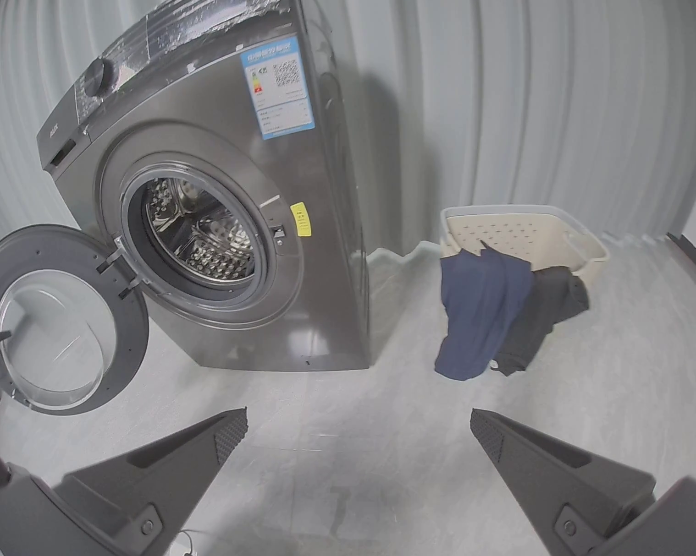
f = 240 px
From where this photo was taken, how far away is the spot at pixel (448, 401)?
53.7 centimetres.
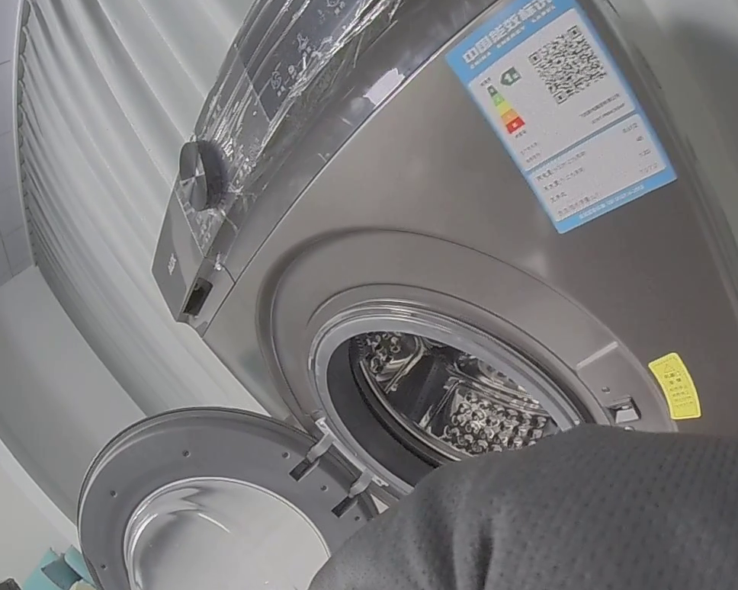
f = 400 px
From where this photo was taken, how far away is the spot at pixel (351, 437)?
47.7 centimetres.
